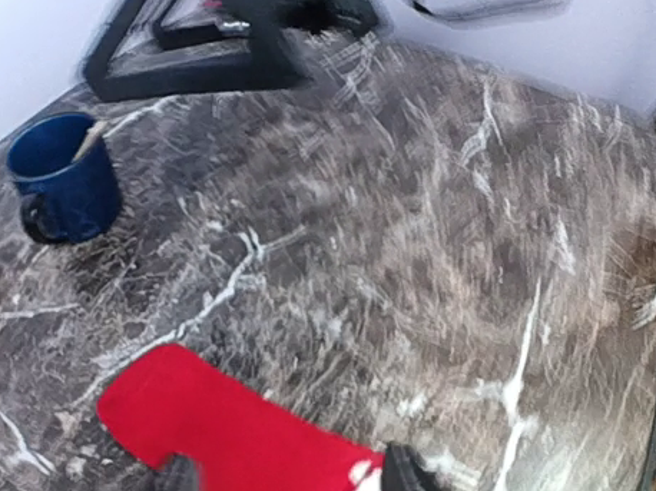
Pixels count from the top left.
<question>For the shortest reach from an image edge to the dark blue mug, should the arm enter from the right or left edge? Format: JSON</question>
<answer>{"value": "left"}</answer>
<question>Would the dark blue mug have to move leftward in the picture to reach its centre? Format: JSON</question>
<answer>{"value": "no"}</answer>
